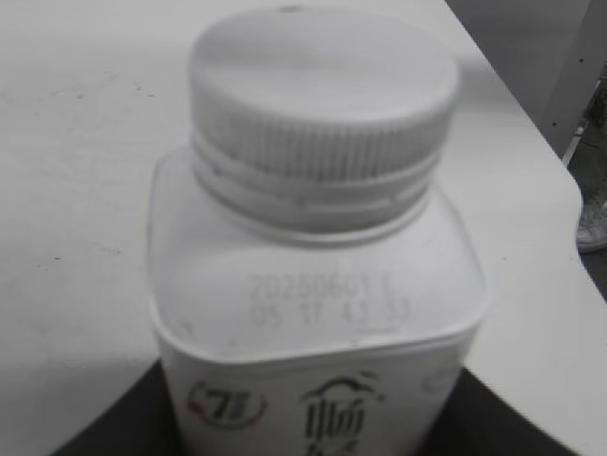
[INFO] the spot at pixel (356,298) depth (from camera) (millimeters): 75
[INFO] the spot at pixel (548,253) z-depth (millimeters): 245
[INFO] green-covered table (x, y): not in view
